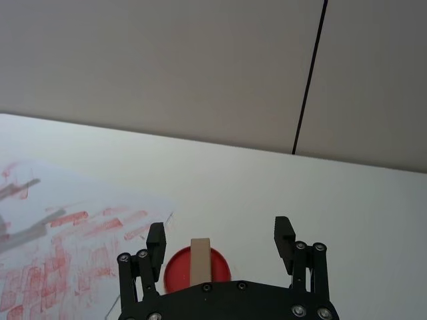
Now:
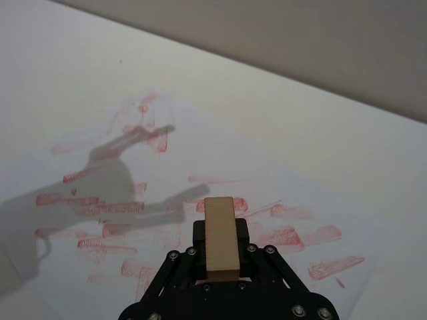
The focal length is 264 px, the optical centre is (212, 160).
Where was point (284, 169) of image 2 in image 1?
[114, 187]
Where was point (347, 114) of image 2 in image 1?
[158, 145]
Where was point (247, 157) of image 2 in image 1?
[89, 186]
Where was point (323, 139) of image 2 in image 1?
[141, 163]
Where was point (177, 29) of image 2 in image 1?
[33, 111]
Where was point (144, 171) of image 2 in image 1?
[9, 214]
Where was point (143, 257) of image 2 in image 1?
[10, 265]
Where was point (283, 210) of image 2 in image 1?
[111, 210]
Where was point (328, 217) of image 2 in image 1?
[139, 206]
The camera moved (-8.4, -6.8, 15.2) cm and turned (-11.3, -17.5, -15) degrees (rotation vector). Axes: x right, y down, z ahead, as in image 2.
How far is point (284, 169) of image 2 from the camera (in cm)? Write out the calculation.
Same point in image 1: (114, 187)
Lens distortion: small
With the camera's turn undone = (114, 187) rotated by (11.3, 17.5, 15) degrees = (201, 120)
Disparity in x = 201 - 284 = -83 px
Pixels from centre = 201 - 212 = -11 px
Depth = (focal length * move right - pixels from centre * move ahead) / disparity = (264 * (-8.4) - (-11) * 15.2) / (-83) = (-2217.6 - (-167.2)) / (-83) = -2050.4 / (-83) = 24.7 cm
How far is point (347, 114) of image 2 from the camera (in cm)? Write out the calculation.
Same point in image 1: (158, 145)
Lens distortion: small
With the camera's turn undone = (158, 145) rotated by (11.3, 17.5, 15) degrees = (251, 89)
Disparity in x = 251 - 347 = -96 px
Pixels from centre = 251 - 212 = 39 px
Depth = (focal length * move right - pixels from centre * move ahead) / disparity = (264 * (-8.4) - 39 * 15.2) / (-96) = (-2217.6 - 592.8) / (-96) = -2810.4 / (-96) = 29.3 cm
